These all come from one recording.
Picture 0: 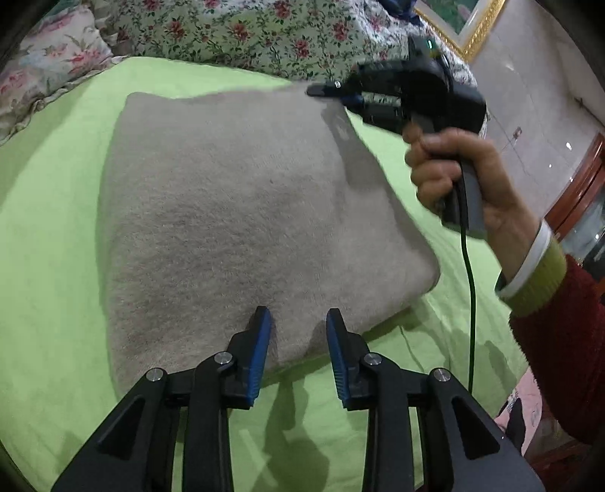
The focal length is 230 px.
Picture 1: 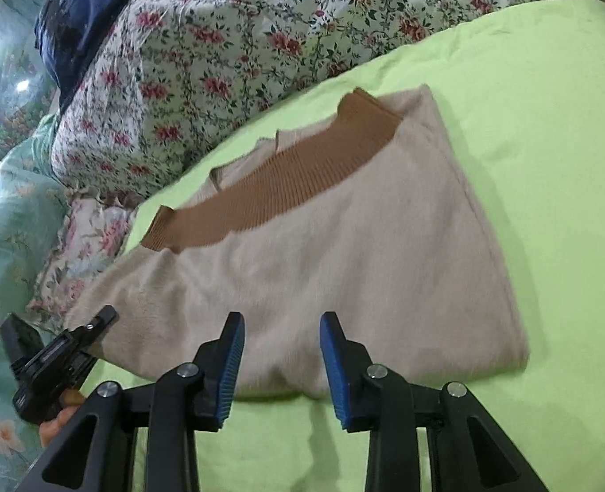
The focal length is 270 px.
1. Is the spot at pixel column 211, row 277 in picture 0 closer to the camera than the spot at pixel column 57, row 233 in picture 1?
yep
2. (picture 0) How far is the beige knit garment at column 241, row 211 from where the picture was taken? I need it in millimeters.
around 141 millimeters
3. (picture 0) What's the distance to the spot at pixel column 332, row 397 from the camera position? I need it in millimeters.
around 133 millimeters
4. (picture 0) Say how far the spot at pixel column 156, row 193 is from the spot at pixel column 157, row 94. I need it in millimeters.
around 274 millimeters
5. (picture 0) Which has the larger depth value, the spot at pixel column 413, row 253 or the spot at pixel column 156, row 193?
the spot at pixel column 413, row 253
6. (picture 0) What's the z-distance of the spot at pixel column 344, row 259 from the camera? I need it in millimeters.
around 156 millimeters
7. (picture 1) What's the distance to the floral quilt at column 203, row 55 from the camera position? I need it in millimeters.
around 355 millimeters
